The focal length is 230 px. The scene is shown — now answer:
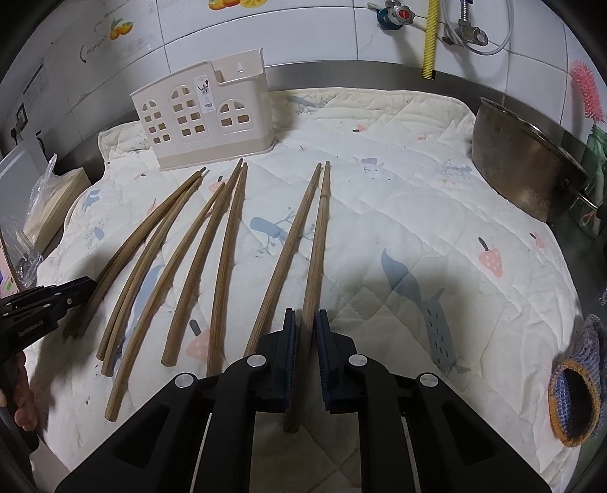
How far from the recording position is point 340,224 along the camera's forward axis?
179 millimetres

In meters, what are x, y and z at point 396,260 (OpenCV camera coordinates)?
(0.063, 0.002, 0.150)

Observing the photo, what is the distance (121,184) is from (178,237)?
25.6 cm

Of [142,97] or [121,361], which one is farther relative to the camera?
[142,97]

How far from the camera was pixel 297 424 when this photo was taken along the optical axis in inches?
3.60

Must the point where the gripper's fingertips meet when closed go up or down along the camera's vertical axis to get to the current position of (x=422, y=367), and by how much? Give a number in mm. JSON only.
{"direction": "down", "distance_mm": 21}

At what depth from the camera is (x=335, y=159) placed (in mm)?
251

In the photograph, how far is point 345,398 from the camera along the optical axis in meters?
0.060

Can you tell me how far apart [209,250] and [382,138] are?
10.86 inches

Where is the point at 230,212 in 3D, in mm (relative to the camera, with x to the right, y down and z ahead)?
(-63, -39, 194)

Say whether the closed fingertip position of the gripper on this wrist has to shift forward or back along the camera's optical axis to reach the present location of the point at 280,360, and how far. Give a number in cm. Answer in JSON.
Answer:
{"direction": "back", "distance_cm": 5.2}

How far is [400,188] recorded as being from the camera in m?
0.205

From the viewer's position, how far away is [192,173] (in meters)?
0.277

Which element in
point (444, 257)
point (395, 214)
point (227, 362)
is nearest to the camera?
point (227, 362)

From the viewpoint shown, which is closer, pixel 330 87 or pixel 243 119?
pixel 243 119

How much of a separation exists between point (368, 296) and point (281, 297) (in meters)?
0.053

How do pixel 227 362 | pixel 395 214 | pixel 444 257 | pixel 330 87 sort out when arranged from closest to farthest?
pixel 227 362 < pixel 444 257 < pixel 395 214 < pixel 330 87

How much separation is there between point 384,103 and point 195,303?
37.7 cm

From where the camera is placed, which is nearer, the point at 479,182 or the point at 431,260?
the point at 431,260

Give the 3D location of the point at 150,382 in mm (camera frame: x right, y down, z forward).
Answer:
(-94, 76, 106)

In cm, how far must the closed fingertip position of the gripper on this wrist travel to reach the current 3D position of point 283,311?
1.4

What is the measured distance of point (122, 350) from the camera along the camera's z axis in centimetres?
12.1

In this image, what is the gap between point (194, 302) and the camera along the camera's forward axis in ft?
0.471

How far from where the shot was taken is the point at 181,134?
0.255 m

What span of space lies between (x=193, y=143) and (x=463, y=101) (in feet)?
1.497

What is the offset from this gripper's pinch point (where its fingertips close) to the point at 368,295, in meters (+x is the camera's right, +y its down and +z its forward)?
(0.038, -0.014, 0.006)

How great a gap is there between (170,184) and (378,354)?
1.009ft
